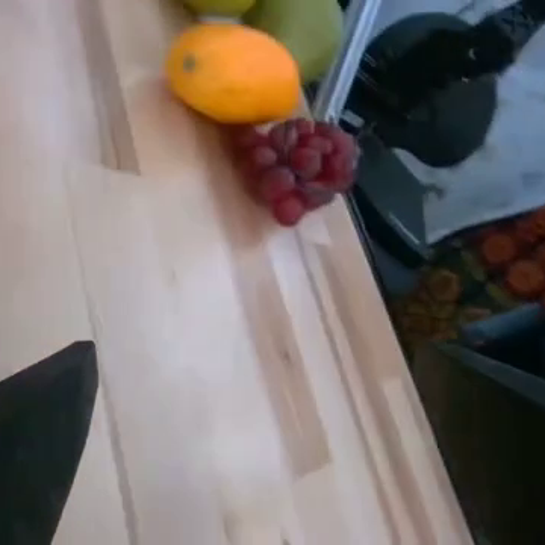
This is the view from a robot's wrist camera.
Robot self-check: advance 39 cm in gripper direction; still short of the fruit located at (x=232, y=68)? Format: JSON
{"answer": false}
